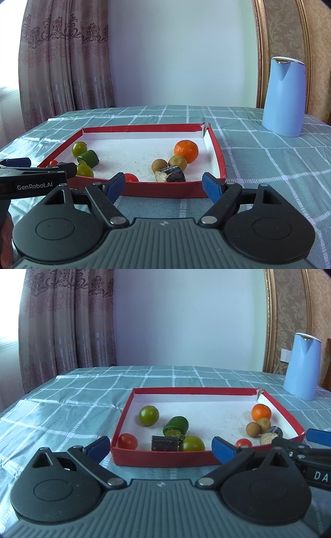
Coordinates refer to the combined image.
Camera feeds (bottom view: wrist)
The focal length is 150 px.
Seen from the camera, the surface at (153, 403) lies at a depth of 33.7 cm.
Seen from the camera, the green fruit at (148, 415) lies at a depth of 25.2 cm.
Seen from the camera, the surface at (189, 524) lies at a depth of 3.8 cm.
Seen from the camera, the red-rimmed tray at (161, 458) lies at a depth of 17.1 cm.
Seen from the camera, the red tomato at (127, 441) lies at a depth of 19.6 cm.
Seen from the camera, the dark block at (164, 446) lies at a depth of 17.6 cm.
